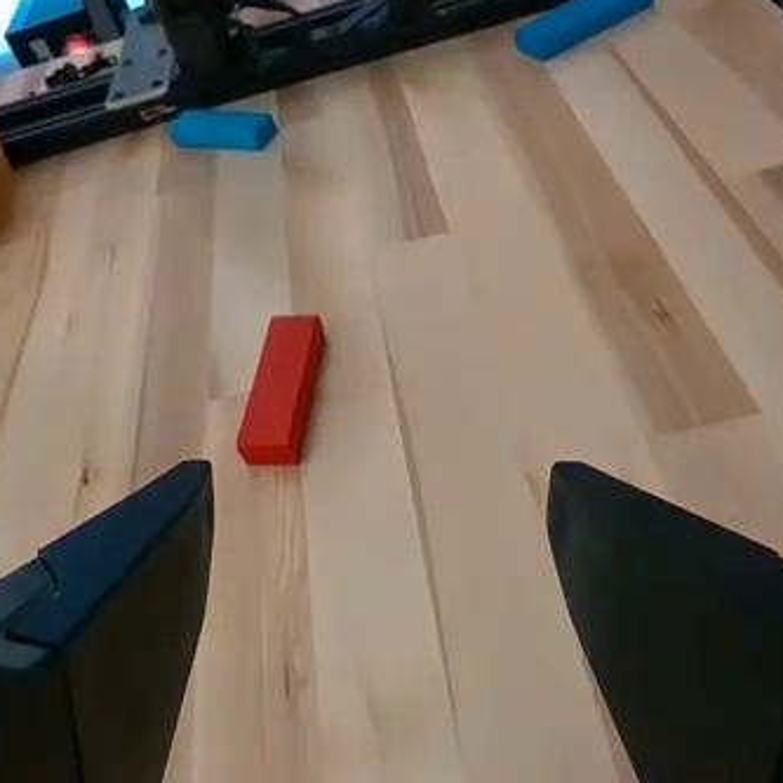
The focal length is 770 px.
Estimate the distance between the fingertips and the red block seen at 280,389. Give it in millimeters. Write numbers in words. Two hundred twenty-three millimetres.
Figure out whether the blue block seen at 224,130 lies left or right of the hand. Left.
How much up-down offset separates the blue block seen at 224,130 from the TCP's approach line in the tool frame (millimeters)? Write numbers in words. Thirty millimetres up.
Would the hand remain short of the blue block seen at 224,130 following a 300 millimetres forward move along its axis? Yes.
